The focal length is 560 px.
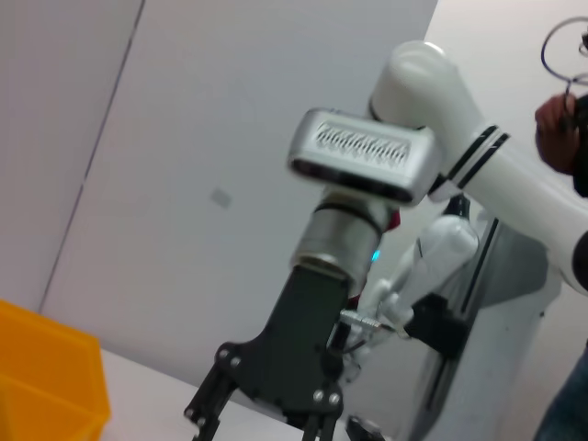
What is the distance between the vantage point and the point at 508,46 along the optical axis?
85.43 inches

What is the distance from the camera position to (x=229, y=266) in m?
0.796

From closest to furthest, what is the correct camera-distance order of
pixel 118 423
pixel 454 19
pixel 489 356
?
pixel 118 423 → pixel 489 356 → pixel 454 19

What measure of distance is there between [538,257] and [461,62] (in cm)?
85.0

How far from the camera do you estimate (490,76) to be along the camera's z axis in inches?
85.26

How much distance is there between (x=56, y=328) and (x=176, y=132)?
37.1 centimetres

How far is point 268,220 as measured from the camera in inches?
31.25

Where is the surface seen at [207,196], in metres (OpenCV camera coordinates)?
(-0.114, -0.038, 0.788)

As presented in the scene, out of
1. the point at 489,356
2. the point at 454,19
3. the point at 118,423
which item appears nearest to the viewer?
the point at 118,423

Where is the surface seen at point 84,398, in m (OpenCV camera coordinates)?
(-0.173, 0.149, 0.479)

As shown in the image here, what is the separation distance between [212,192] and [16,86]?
0.939ft

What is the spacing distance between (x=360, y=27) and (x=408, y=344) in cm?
142.3

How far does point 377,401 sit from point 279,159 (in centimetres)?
142.5

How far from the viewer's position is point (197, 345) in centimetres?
80.2

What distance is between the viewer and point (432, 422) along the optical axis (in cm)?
176.3

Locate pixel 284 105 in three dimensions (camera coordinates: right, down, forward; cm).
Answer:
(-0.5, -16.4, 78.1)

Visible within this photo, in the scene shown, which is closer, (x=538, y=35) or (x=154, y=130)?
(x=154, y=130)

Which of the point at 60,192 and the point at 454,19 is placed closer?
the point at 60,192

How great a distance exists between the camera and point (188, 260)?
2.606ft

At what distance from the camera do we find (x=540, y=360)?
2.370 meters

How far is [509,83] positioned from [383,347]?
112.5 centimetres

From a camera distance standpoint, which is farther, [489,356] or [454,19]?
[454,19]

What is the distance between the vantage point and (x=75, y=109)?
70.5cm
